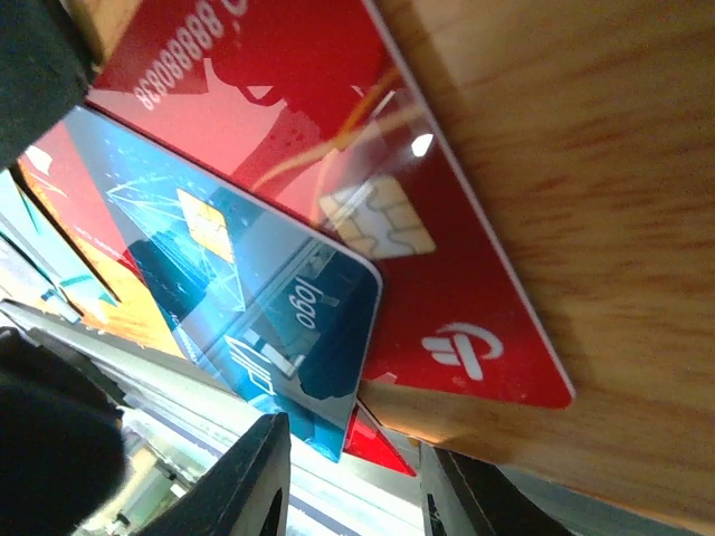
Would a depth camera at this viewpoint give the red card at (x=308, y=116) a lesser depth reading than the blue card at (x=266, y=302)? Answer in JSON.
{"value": "yes"}
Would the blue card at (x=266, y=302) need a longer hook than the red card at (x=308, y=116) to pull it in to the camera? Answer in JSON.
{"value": "yes"}
